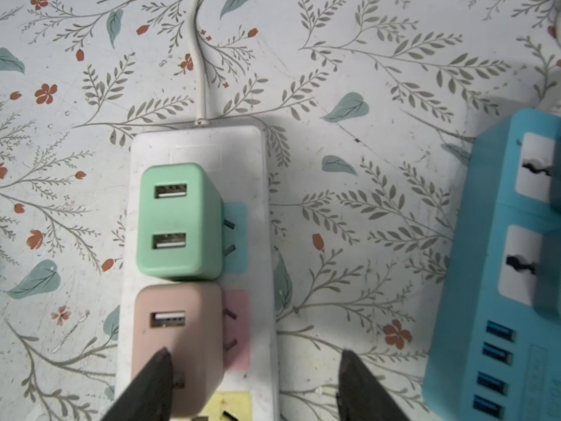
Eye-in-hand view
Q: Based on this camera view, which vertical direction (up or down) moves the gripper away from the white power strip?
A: down
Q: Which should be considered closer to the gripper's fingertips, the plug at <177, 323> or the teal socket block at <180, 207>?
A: the plug
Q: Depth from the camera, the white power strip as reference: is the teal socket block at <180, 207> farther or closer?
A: closer
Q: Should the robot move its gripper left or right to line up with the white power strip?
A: left
